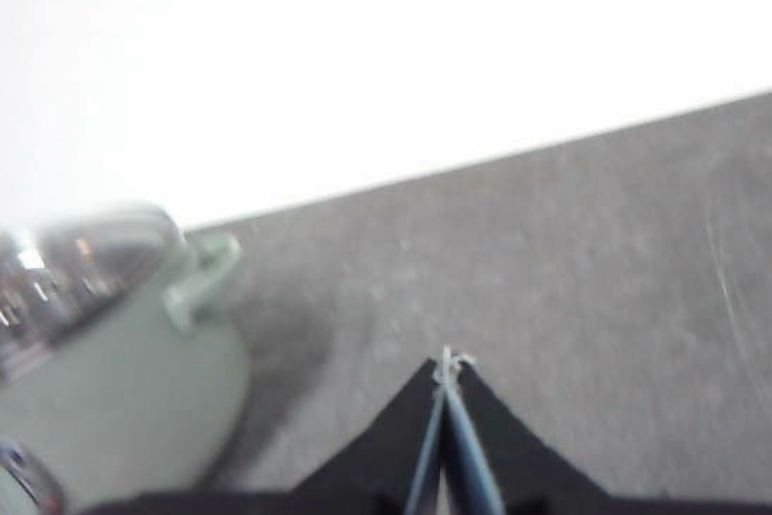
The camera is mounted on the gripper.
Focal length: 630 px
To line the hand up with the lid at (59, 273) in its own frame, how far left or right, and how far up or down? 0.276 meters left, 0.107 meters down
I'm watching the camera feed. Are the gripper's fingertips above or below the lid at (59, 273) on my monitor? Below
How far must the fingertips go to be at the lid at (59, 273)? About 0.422 meters
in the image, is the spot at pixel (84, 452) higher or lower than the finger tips Lower
